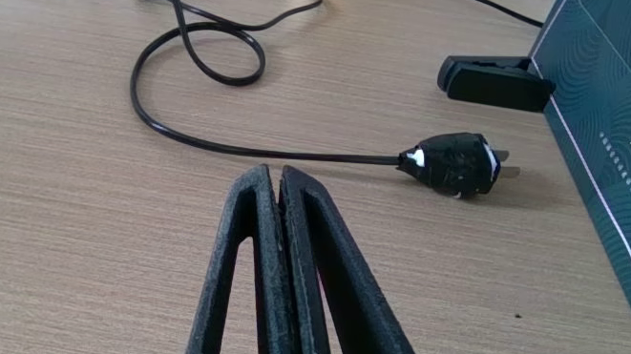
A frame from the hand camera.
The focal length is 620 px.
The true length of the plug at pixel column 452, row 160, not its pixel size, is 52mm.
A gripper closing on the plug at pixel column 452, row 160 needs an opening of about 33mm.
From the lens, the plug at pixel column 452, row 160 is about 308mm away.
